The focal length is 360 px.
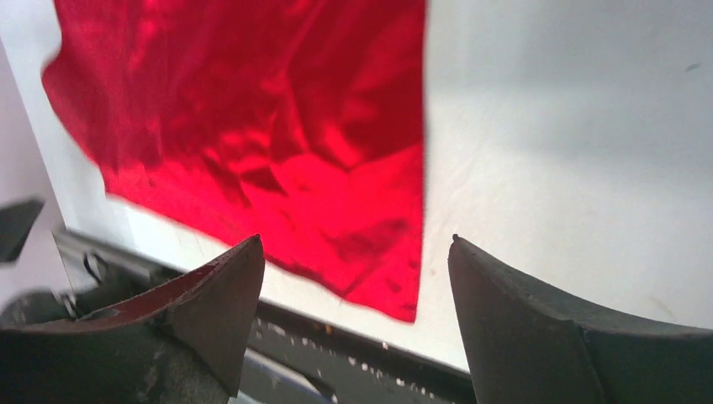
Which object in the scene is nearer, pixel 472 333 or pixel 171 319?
pixel 171 319

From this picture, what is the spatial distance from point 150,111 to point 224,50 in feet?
0.473

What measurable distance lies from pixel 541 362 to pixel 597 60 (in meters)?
0.144

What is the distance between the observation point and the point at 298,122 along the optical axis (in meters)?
0.264

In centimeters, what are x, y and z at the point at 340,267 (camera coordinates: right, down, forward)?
(-1.5, 5.1, 28.5)

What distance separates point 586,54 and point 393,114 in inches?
3.99

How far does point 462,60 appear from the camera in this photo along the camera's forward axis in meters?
0.190

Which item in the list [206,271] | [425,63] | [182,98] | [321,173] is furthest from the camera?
[182,98]

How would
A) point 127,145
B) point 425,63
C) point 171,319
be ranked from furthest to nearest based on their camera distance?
point 127,145
point 425,63
point 171,319

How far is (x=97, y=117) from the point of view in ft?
1.467

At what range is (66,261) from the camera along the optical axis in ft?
2.321

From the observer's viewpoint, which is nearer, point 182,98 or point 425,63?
point 425,63

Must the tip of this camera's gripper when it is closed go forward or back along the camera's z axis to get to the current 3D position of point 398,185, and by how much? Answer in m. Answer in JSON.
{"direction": "forward", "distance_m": 0.083}

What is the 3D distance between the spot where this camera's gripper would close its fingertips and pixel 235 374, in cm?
6.4

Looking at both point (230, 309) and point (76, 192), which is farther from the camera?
point (76, 192)

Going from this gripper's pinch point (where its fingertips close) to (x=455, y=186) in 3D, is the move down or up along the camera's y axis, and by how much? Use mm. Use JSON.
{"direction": "up", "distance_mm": 26}

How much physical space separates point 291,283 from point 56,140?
0.491m

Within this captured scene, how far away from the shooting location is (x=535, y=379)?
7.7 centimetres

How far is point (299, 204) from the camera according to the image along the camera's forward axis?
0.951 feet

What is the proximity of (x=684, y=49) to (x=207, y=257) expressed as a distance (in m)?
0.410

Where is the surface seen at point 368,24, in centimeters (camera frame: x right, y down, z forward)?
(0.5, -10.4, 21.2)

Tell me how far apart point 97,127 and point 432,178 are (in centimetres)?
45.2

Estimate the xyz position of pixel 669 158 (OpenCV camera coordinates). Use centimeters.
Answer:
(13.3, -1.9, 15.4)

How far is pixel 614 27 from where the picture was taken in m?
0.152

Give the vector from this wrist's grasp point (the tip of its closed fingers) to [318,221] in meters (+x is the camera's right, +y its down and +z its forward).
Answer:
(-0.031, -0.002, 0.134)

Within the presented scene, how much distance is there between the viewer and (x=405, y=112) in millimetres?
216

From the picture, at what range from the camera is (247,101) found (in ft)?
0.947
